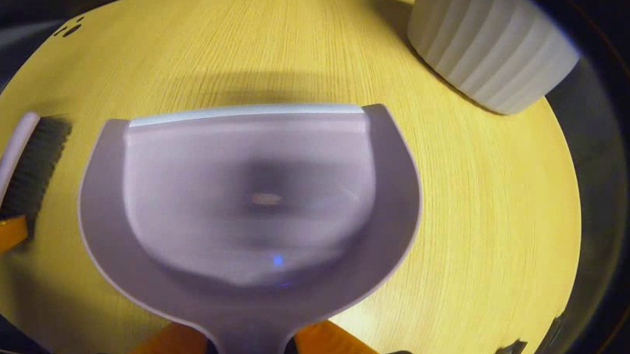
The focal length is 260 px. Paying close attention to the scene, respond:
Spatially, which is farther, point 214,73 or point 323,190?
point 214,73

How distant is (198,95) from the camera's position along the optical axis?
0.220 metres

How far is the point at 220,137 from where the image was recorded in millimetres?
153

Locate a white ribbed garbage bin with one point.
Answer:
[487, 45]

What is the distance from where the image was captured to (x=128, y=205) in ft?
0.425

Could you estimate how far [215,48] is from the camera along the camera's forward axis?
0.251 metres

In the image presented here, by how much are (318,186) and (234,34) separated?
0.257m

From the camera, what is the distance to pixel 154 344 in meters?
0.065

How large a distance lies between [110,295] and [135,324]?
0.038 m

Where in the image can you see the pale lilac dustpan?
(248, 198)

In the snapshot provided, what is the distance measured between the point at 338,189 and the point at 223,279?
9.6cm

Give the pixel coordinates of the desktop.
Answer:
[475,221]

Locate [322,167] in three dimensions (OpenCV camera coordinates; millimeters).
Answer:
(5, -7, 164)

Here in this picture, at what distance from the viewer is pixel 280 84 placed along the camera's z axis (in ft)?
0.775

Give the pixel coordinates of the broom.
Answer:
(18, 162)

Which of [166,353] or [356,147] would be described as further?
[356,147]

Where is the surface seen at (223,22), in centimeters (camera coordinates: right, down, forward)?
(-10.8, -25.2, 27.3)

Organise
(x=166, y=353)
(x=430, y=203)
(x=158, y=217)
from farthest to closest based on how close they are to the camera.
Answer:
1. (x=430, y=203)
2. (x=158, y=217)
3. (x=166, y=353)

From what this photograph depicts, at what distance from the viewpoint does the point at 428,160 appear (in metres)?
0.227

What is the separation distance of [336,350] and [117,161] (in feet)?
0.581

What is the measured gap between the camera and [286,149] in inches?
6.35
